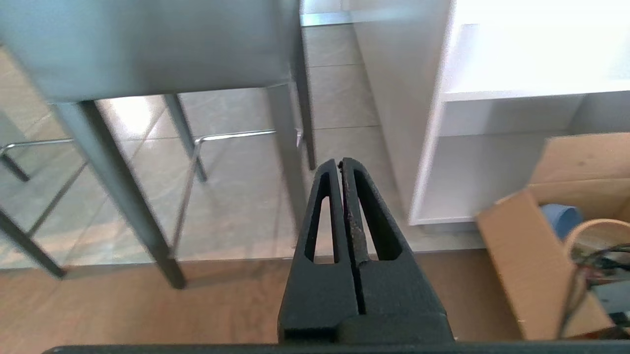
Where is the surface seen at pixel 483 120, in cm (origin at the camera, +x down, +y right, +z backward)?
(-17.2, 49.9, -90.8)

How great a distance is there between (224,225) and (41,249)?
1.465 ft

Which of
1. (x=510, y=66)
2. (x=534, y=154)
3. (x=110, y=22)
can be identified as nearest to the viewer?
(x=110, y=22)

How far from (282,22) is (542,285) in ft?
1.940

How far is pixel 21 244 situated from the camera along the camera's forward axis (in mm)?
749

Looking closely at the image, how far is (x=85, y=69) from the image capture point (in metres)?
0.422

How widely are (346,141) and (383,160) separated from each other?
0.528ft

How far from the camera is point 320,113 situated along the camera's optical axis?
130.2 cm

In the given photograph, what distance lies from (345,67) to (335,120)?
0.442 meters

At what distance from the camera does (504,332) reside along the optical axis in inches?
25.95

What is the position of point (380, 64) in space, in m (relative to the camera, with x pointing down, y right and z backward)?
(-0.372, 0.222, -1.012)

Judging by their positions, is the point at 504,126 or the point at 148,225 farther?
the point at 504,126

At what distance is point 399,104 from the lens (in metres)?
0.768

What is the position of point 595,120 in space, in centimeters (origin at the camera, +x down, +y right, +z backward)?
(-15.7, 75.0, -81.7)

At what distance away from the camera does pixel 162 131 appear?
1264 millimetres

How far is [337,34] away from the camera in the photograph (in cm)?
185.0

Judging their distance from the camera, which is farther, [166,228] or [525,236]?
[166,228]

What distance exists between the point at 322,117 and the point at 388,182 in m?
0.438

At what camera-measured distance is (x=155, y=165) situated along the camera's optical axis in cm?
111.0

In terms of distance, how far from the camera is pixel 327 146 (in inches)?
44.85

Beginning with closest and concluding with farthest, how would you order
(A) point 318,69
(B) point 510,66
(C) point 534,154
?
(B) point 510,66 → (C) point 534,154 → (A) point 318,69

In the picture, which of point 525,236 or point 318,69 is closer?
point 525,236

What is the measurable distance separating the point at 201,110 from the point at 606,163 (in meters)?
1.301
